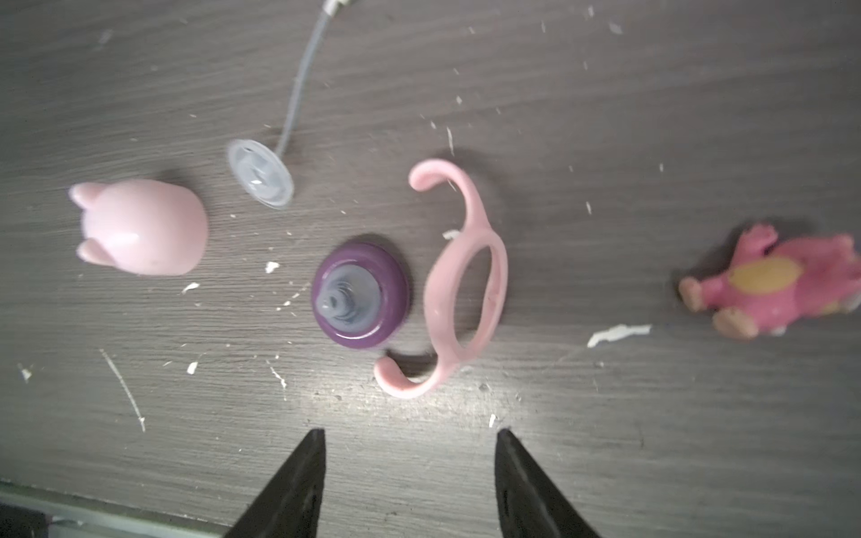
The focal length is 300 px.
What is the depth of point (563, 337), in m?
0.183
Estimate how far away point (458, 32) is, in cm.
19.4
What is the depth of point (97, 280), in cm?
26.5
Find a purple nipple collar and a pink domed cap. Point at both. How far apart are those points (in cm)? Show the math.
Purple nipple collar: pixel (361, 295), depth ≈ 18.9 cm
Pink domed cap: pixel (144, 228), depth ≈ 20.0 cm
Difference across the image ≈ 15.2 cm
Depth difference = 20.0 - 18.9 = 1.1 cm
Straight-line distance = √(difference across the image² + depth difference²) = √(15.2² + 1.1²) = 15.2 cm
